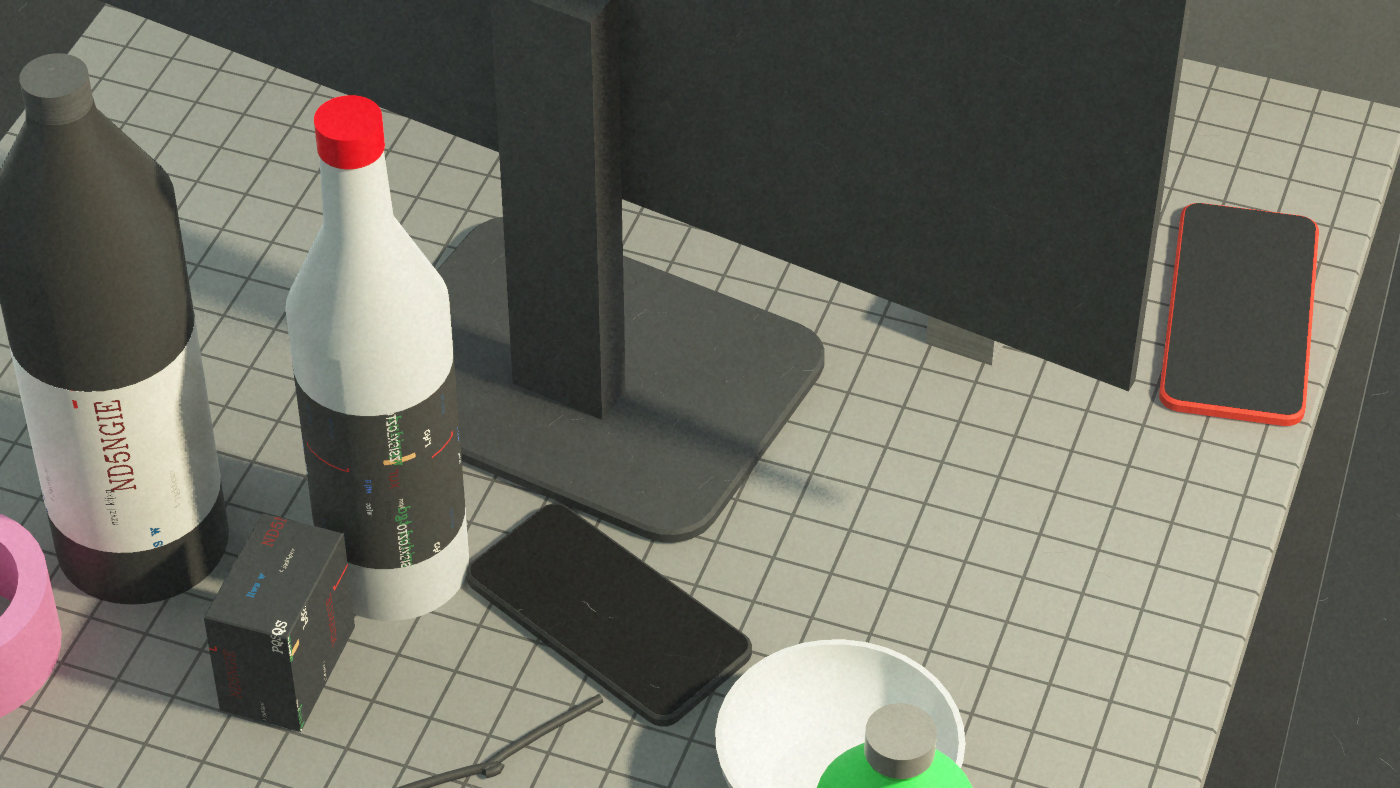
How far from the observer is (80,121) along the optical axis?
139.0 centimetres

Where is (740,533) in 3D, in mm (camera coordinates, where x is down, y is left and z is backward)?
(72, -21, -1613)

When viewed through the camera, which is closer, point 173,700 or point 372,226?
point 372,226

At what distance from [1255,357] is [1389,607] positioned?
1.056 m

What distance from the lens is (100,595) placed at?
5.180 feet

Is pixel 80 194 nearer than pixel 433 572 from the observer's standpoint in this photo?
Yes

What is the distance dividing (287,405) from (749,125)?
0.333 metres

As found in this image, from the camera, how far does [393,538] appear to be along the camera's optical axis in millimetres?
1528

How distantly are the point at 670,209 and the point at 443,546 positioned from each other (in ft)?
0.659

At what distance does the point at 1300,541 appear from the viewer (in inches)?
83.65

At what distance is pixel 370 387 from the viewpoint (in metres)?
1.450

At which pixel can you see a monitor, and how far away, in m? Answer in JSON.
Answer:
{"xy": [768, 151], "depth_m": 1.496}

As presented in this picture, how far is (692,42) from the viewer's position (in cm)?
147.3

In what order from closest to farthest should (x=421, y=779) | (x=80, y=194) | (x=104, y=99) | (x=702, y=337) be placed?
(x=80, y=194) < (x=421, y=779) < (x=702, y=337) < (x=104, y=99)

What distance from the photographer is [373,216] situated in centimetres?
140.6

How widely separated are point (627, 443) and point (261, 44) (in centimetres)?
28.1

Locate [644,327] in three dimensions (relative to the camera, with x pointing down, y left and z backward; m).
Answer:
(-0.036, 0.030, -1.702)

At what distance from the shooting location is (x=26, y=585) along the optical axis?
1.525m
